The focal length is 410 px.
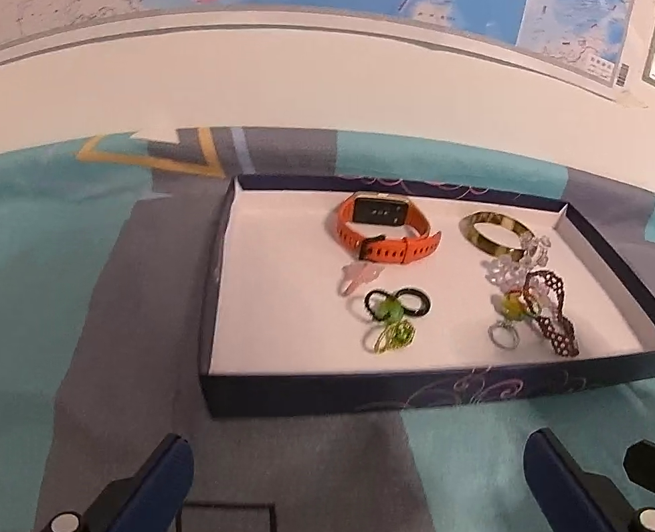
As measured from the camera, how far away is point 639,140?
1.264 feet

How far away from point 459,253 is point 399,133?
0.480ft

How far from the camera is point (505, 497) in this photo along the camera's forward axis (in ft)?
0.48

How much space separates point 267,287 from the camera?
24.1 cm

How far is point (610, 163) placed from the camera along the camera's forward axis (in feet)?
1.32

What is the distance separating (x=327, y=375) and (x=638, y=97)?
47.9 cm

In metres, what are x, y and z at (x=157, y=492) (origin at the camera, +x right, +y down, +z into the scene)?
(-0.041, 0.052, 0.080)

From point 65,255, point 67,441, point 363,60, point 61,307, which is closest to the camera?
point 67,441

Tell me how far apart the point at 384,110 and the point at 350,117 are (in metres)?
0.03

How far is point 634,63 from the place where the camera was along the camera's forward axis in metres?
0.33

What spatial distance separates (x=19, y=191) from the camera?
32.2cm

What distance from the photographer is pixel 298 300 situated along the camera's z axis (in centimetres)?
23.4

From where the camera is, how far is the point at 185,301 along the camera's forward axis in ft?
0.74

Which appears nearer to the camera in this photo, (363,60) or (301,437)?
(301,437)

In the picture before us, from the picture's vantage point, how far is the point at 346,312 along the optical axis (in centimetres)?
23.0

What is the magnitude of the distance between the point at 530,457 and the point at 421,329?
0.433 feet

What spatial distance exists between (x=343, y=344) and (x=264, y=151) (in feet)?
0.69

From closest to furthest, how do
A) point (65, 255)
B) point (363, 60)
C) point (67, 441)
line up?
1. point (67, 441)
2. point (65, 255)
3. point (363, 60)

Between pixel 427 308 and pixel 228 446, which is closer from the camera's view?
pixel 228 446

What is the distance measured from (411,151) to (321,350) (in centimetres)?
23.5

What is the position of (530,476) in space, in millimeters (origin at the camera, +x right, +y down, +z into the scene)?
(56, 57, 92)

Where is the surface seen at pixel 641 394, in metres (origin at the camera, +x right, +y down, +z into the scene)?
(0.199, 0.076, 0.196)

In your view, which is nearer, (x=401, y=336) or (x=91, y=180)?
(x=401, y=336)
